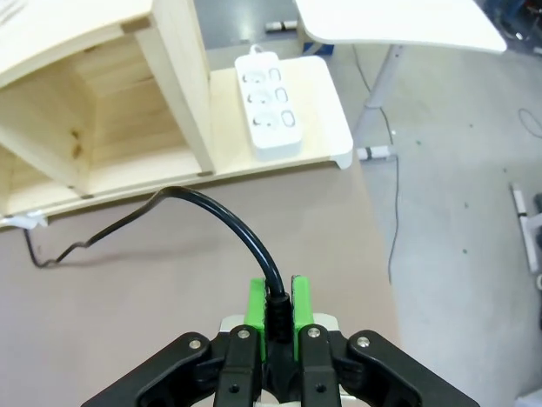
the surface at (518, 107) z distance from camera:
66.1 inches
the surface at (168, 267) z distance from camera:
18.0 inches
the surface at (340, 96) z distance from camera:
64.7 inches
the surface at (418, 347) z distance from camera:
48.6 inches
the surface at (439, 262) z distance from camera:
53.4 inches
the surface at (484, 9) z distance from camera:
80.9 inches
